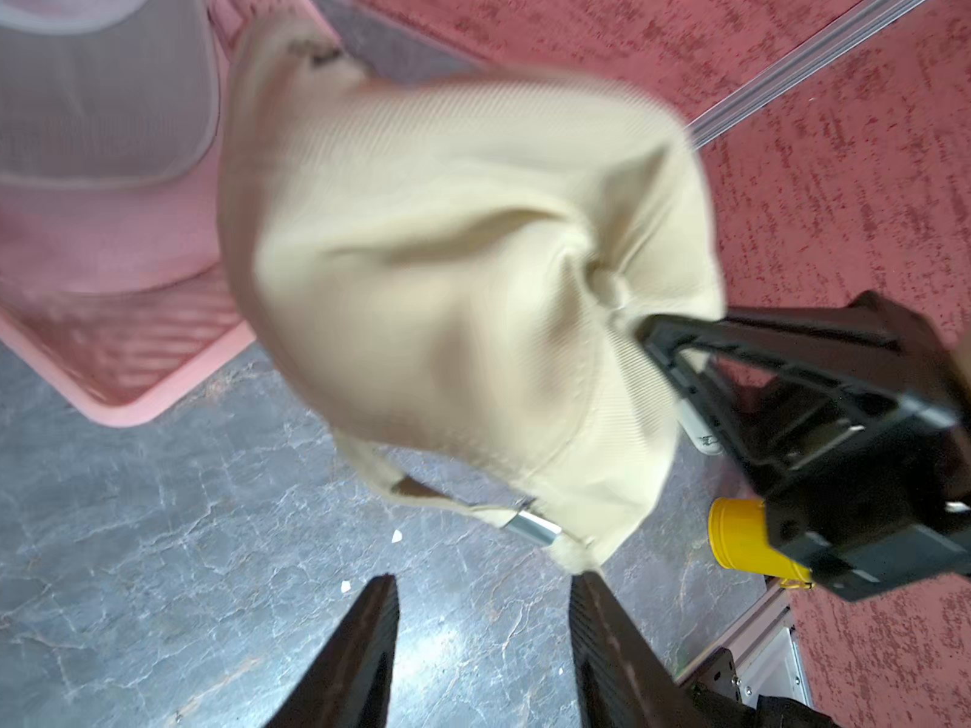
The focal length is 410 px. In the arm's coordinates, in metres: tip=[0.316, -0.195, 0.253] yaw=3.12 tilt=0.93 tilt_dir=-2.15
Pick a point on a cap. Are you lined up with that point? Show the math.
Cap: at (460, 283)
Going straight down, the gripper lands at: (284, 521)
Gap right in the picture ~ -0.013 m (as if seen from straight overhead; perspective puts the point's pixel right of the landing spot)
Gap up in the picture ~ 0.066 m
Picture right, in the arm's axes = (cos(yaw), sin(yaw)) = (cos(3.12), sin(3.12)) = (-1.000, 0.022)
Picture up, in the arm's axes = (-sin(yaw), cos(yaw)) = (-0.022, -1.000)
Move = gap right * picture right + gap up * picture up = -0.013 * (-1.000, 0.022) + 0.066 * (-0.022, -1.000) = (0.012, -0.066) m
New position = tip + move = (0.316, -0.195) + (0.012, -0.066) = (0.328, -0.261) m
Length of the move = sqrt(0.012**2 + (-0.066)**2) = 0.067 m
Lined up (within 0.02 m)? 0.067 >= 0.02, so no
